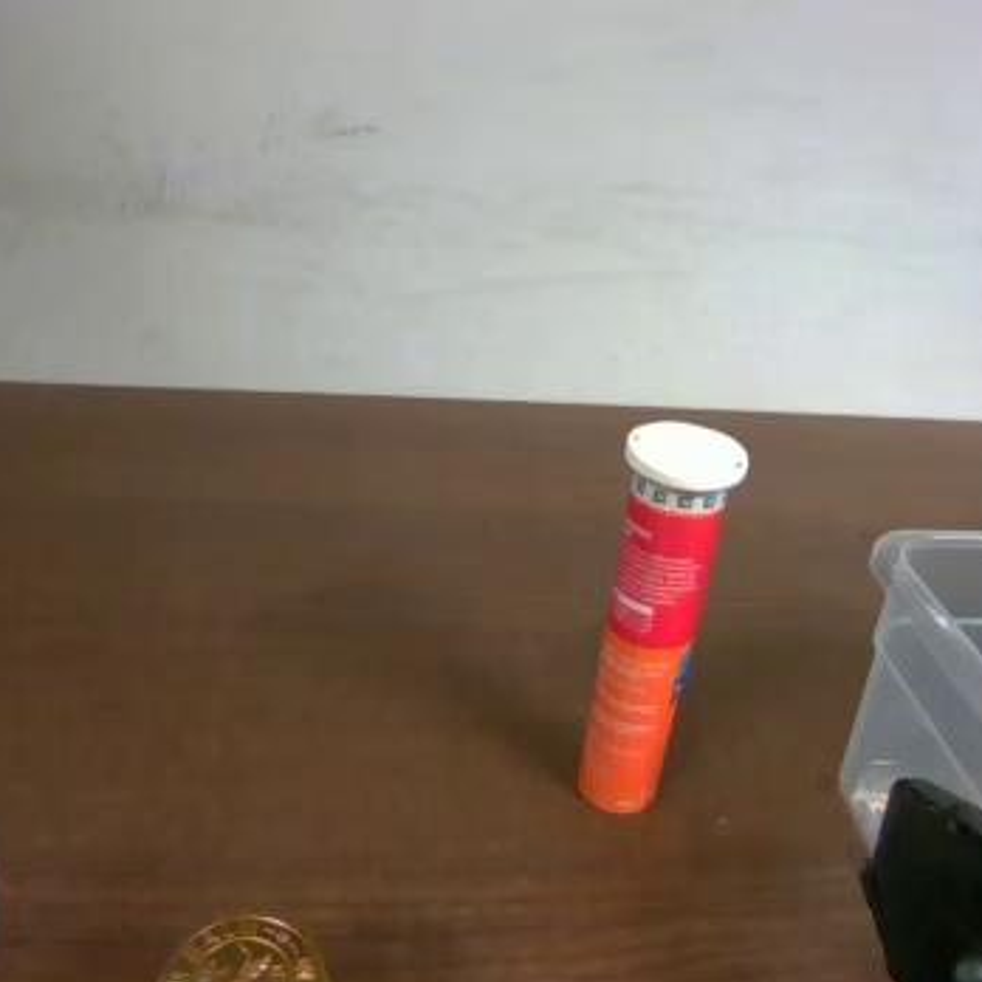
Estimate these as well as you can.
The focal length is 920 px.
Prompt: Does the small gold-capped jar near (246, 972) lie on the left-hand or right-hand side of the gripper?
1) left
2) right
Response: 1

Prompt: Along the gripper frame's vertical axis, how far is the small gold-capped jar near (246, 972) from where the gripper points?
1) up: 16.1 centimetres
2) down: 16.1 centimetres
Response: 2

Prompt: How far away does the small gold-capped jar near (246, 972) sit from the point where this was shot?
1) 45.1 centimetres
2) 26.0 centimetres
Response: 2

